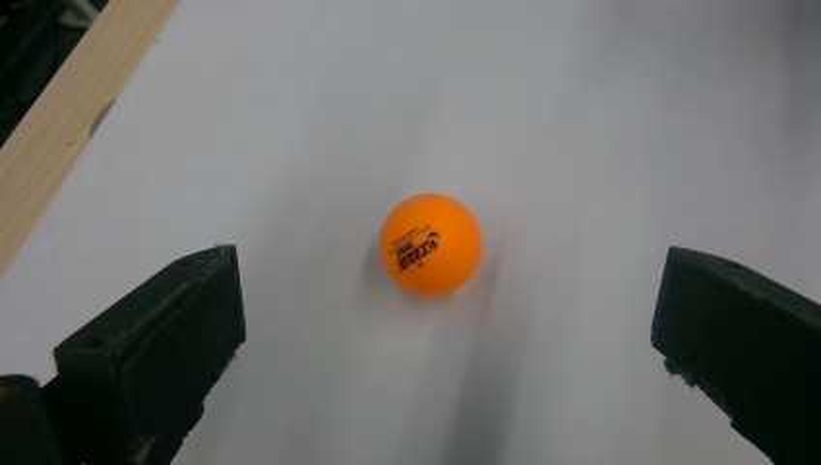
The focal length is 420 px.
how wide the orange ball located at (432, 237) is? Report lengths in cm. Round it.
Around 4 cm
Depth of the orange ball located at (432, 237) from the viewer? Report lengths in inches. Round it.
Around 6 in
